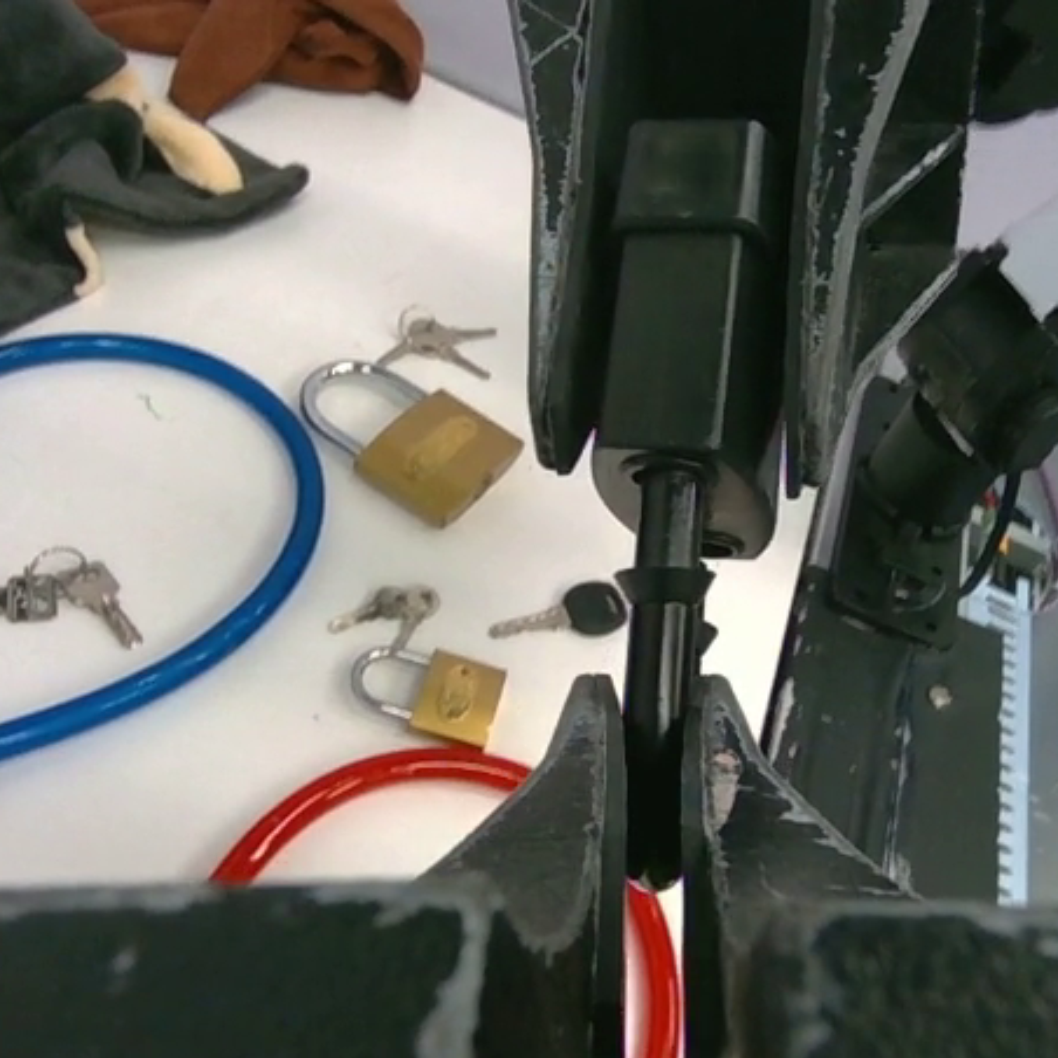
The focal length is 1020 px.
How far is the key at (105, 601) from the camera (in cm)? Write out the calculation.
Real size: about 3.8 cm
Opposite edges: (74, 570), (141, 638)
Size in pixels = sqrt((141 - 74)^2 + (638 - 570)^2) = 95 px
Depth = focal length * real size / size in pixels = 1020 * 3.8 / 95 = 40.8 cm
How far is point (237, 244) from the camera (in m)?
0.52
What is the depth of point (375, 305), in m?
0.53
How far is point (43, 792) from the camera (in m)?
0.33
